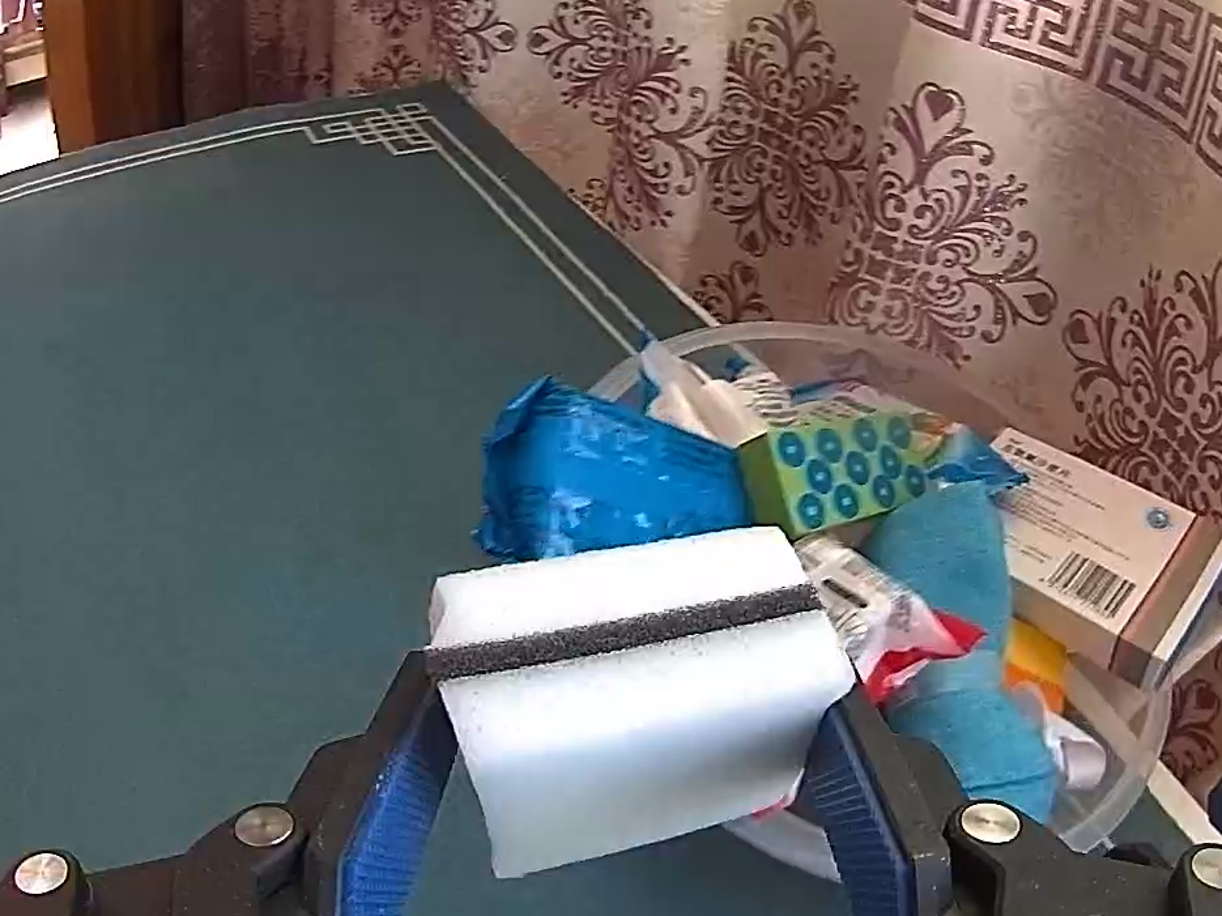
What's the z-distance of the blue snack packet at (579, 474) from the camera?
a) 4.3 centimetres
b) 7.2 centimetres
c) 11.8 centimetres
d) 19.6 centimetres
d
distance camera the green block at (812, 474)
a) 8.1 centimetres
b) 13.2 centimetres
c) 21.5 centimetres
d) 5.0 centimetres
c
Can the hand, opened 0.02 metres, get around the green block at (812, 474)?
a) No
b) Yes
a
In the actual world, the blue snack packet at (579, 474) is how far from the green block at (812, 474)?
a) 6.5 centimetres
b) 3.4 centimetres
a
